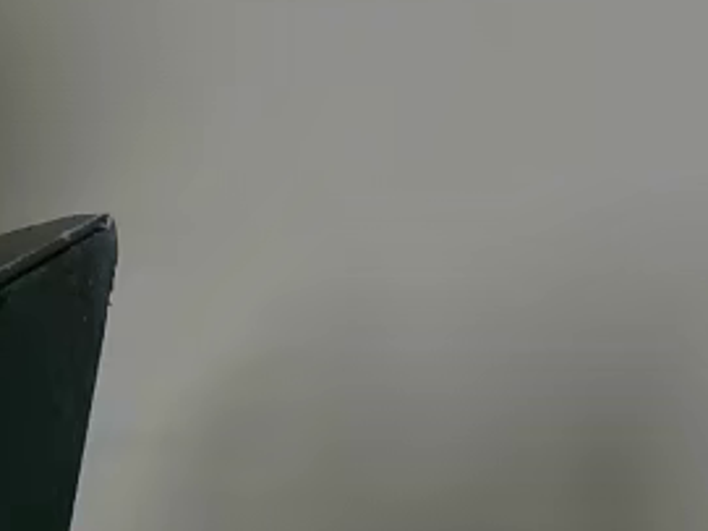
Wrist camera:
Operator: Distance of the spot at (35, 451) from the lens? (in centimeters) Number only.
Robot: 8.2
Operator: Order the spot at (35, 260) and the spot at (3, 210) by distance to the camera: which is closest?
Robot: spot at (35, 260)
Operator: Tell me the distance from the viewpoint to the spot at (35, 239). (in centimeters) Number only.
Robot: 9.3
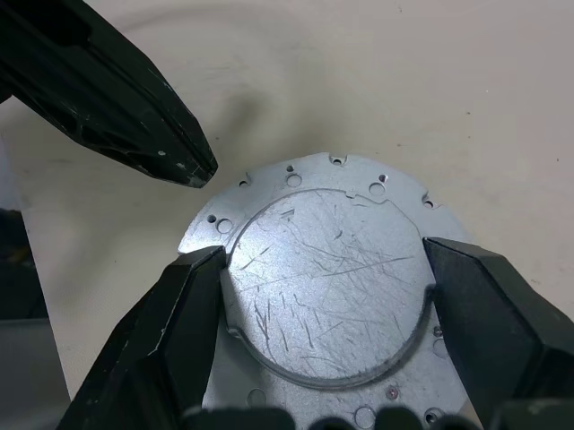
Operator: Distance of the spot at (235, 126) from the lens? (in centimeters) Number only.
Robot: 16.6
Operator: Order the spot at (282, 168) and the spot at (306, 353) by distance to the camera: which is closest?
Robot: spot at (306, 353)
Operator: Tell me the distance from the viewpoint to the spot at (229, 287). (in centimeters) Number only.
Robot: 9.7
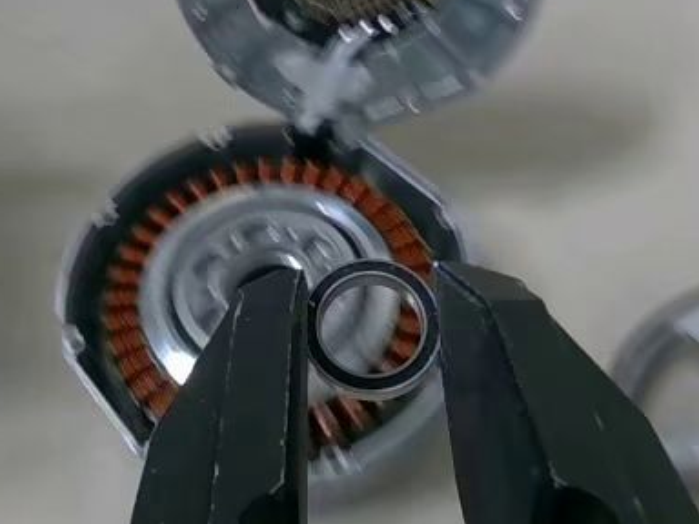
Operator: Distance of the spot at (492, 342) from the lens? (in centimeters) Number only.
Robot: 8.2
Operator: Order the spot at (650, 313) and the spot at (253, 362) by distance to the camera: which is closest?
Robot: spot at (253, 362)
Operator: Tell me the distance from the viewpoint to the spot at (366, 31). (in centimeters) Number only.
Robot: 16.9
